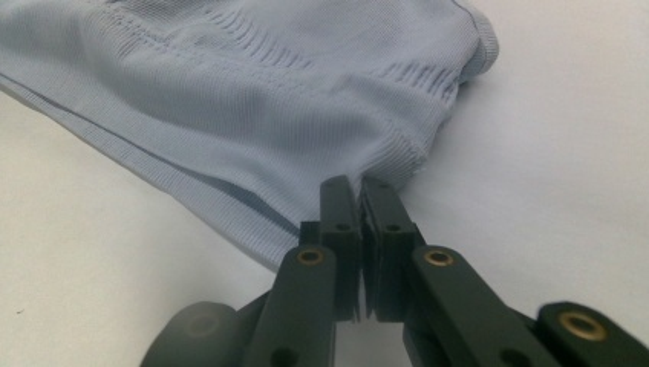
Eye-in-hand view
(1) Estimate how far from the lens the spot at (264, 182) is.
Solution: About 12.2 centimetres
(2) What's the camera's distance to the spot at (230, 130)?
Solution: About 14.0 centimetres
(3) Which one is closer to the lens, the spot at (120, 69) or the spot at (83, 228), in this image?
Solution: The spot at (83, 228)
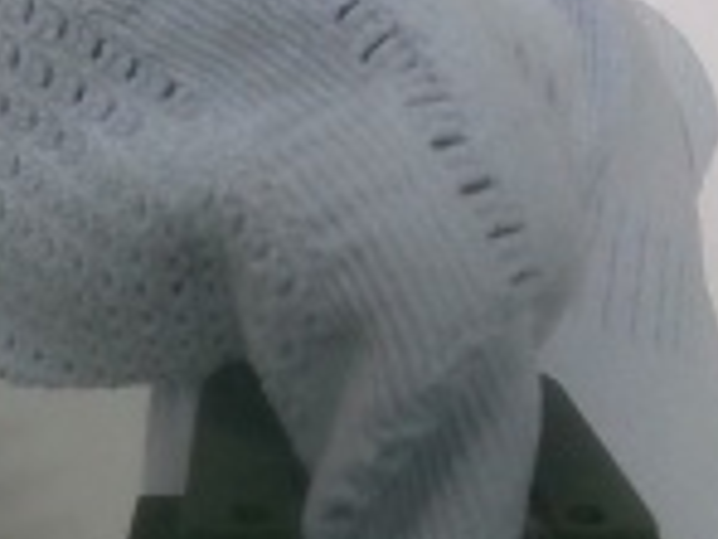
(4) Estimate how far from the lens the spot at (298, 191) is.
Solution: About 8.5 centimetres
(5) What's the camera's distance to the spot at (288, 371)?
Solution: About 8.8 centimetres
